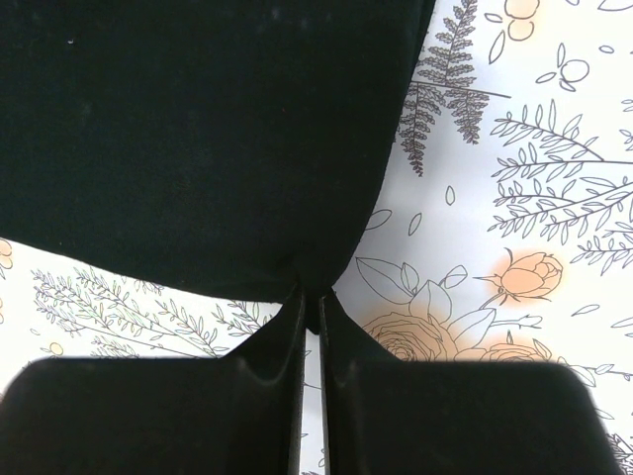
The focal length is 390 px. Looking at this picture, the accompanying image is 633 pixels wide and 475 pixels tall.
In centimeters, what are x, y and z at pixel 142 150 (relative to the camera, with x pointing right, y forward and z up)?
(-7.0, 15.4, 3.6)

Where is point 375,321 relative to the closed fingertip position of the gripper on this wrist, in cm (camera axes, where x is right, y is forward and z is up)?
(2.4, 0.3, -1.2)

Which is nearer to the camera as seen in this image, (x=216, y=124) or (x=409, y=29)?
(x=409, y=29)

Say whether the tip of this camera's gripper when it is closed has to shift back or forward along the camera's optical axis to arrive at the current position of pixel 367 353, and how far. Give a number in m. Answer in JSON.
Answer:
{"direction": "back", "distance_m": 0.067}

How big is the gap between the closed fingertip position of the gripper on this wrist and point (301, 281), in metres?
0.011

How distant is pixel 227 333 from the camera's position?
0.172 metres

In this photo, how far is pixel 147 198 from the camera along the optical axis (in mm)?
161

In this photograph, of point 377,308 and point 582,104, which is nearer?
point 582,104

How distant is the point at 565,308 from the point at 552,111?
0.066 metres

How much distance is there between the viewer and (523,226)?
0.417 feet

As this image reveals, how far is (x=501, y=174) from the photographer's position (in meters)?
0.124

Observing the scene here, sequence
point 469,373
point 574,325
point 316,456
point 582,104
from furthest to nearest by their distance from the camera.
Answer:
point 316,456
point 574,325
point 582,104
point 469,373

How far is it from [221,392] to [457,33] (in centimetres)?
12.1

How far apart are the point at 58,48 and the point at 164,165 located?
0.059 meters

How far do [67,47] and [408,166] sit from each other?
137mm

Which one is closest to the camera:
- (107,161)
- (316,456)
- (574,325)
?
(574,325)

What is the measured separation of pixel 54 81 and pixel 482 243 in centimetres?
17.5

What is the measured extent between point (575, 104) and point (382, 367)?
0.385 feet

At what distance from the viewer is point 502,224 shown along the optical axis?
12.9 cm

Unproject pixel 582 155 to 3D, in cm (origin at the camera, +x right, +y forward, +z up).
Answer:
(8.0, 11.6, 2.6)

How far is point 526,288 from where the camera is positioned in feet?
0.437

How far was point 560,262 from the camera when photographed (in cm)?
12.8

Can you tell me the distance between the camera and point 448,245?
13.5 cm

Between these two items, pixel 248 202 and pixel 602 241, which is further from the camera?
pixel 248 202

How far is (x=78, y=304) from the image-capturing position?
189 millimetres

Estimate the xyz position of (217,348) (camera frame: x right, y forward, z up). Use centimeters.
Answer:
(-4.5, 17.6, -4.9)

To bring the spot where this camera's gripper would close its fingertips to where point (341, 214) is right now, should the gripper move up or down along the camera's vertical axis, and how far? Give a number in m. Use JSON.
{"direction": "up", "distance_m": 0.029}
